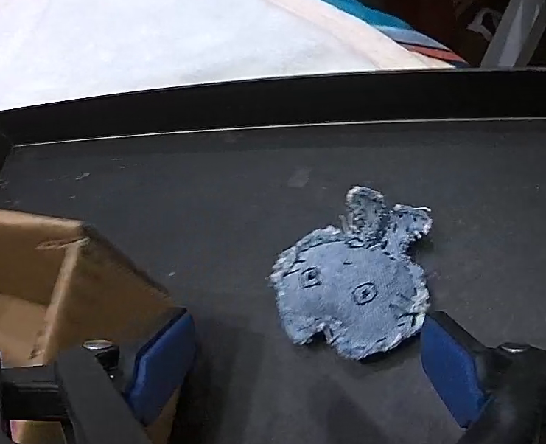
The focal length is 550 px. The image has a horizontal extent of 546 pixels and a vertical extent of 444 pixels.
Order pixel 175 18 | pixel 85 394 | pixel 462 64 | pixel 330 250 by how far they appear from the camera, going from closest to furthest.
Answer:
pixel 85 394 → pixel 330 250 → pixel 462 64 → pixel 175 18

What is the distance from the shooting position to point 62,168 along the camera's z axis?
12.85 inches

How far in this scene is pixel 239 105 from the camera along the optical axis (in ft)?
0.918

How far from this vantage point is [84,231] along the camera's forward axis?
6.65 inches

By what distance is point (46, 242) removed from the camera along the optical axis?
17.8 centimetres

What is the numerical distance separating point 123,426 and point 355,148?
214 mm

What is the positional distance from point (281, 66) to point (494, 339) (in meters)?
0.188

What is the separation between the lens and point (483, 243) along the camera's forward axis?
8.79 inches

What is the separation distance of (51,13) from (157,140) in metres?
0.226

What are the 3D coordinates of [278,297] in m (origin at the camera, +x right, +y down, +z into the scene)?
(0.002, 0.032, 0.229)

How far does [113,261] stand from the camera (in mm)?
177

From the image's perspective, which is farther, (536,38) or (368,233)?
(536,38)

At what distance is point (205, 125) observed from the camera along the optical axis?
0.297 meters

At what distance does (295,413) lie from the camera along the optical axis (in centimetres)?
21.6

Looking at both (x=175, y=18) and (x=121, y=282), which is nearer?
(x=121, y=282)

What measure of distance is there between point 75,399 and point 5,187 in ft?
0.991

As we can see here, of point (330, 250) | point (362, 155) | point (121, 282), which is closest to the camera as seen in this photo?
point (121, 282)

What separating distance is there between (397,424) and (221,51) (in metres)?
0.239

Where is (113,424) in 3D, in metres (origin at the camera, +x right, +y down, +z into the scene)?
(-0.023, 0.028, 0.071)

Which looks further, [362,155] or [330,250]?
[362,155]

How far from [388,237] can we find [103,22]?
297 millimetres

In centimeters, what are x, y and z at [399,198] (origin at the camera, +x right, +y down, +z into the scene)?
(5.7, -1.0, 24.5)

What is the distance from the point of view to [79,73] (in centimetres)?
37.5
